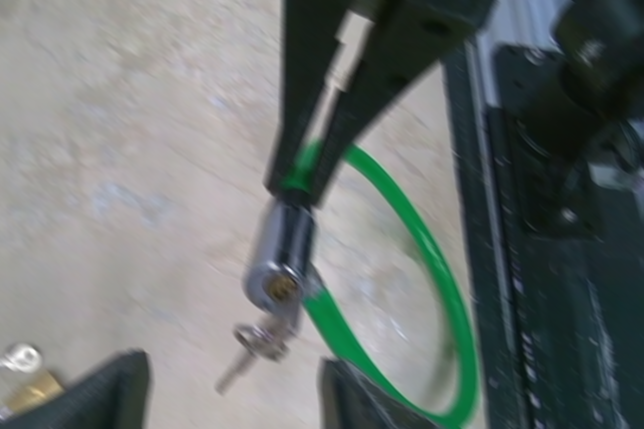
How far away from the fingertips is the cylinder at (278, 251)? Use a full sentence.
Right now, the cylinder at (278, 251) is 4.4 cm from the gripper tips.
